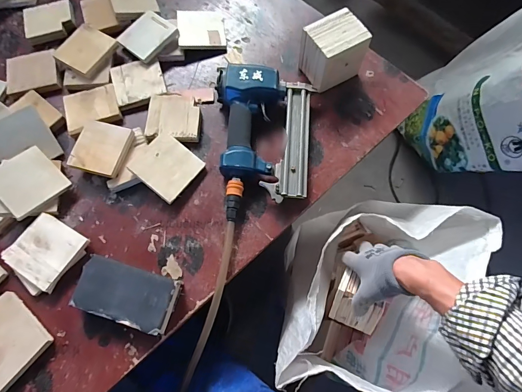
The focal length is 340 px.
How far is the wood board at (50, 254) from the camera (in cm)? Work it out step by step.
Endpoints: (31, 294), (88, 238)
Physical size ≈ 12.1 cm
Size in the image = √((88 - 31)² + (294 - 238)²) = 80 px
Distance from the camera = focal length · physical size / size in the image = 340 · 12.1 / 80 = 51.4 cm
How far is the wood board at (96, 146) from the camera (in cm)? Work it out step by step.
Endpoints: (75, 141), (126, 157)
Physical size ≈ 8.8 cm
Size in the image = √((126 - 75)² + (157 - 141)²) = 53 px
Distance from the camera = focal length · physical size / size in the image = 340 · 8.8 / 53 = 56.5 cm
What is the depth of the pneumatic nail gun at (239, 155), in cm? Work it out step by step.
Endpoints: (228, 64), (235, 217)
Physical size ≈ 25.4 cm
Size in the image = √((235 - 228)² + (217 - 64)²) = 153 px
Distance from the camera = focal length · physical size / size in the image = 340 · 25.4 / 153 = 56.4 cm
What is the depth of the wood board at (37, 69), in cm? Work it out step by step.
Endpoints: (6, 80), (57, 69)
Physical size ≈ 9.9 cm
Size in the image = √((57 - 6)² + (80 - 69)²) = 52 px
Distance from the camera = focal length · physical size / size in the image = 340 · 9.9 / 52 = 64.7 cm
